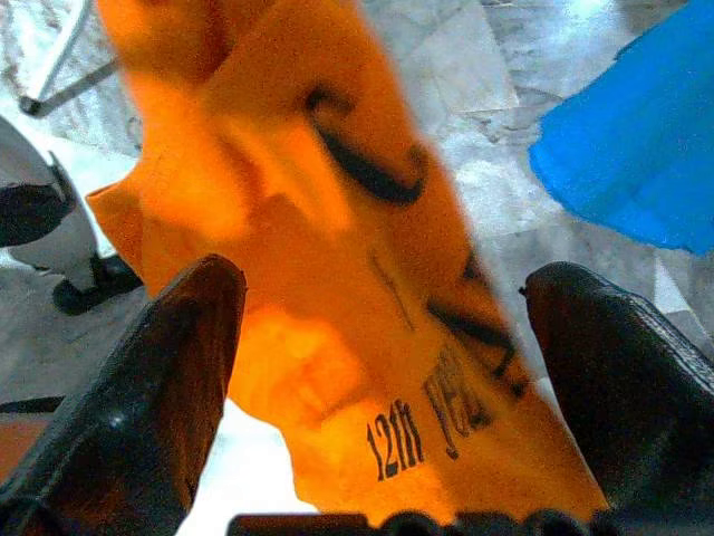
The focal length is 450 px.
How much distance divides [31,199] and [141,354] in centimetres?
43.2

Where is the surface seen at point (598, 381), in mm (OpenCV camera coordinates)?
(40, 20, 75)

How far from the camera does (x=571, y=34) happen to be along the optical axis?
1166mm

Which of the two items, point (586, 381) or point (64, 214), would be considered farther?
point (64, 214)

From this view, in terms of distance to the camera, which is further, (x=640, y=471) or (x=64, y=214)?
(x=64, y=214)

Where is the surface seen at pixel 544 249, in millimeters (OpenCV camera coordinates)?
(394, -23, 953)

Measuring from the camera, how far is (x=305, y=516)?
0.180 feet

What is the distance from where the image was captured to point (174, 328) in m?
0.068

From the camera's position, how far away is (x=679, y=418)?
0.197ft

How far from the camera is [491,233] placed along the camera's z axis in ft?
3.073

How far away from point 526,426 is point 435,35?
3.719 ft

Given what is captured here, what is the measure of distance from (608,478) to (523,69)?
118.8 centimetres

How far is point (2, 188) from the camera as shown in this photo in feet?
1.266

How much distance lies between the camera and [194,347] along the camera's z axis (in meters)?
0.070

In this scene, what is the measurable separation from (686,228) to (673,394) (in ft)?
3.165

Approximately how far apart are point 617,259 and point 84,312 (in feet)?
3.431

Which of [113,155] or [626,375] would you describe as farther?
[113,155]

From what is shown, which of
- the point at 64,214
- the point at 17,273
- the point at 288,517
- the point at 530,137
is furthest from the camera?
the point at 530,137

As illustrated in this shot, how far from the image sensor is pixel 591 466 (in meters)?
0.078

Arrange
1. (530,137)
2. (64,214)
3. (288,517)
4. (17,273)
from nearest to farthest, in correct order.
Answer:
(288,517) < (64,214) < (17,273) < (530,137)

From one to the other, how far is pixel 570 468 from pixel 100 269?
0.743 m

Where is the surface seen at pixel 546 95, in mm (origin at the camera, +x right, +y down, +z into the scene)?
(450, -395, 1082)

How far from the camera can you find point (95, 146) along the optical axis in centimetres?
82.4
